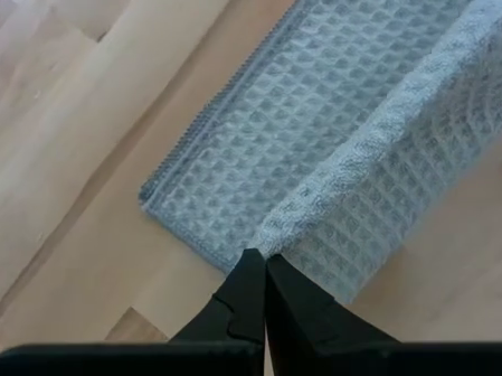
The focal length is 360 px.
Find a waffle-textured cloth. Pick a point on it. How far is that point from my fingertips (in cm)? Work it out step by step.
Where the fingertips would meet: at (262, 268), depth ≈ 11.0 cm
Waffle-textured cloth: at (264, 157), depth ≈ 16.0 cm
Forward = object depth - fingertip depth = 16.0 - 11.0 = 5.0 cm
Right of the fingertips ≈ 0.5 cm
Down from the fingertips ≈ -4.0 cm
Distance = √(forward² + right² + down²) = √(5.0² + 0.5² + (-4.0)²) = 6.4 cm
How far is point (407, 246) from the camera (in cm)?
15.6
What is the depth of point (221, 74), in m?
0.164
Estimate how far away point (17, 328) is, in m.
0.168
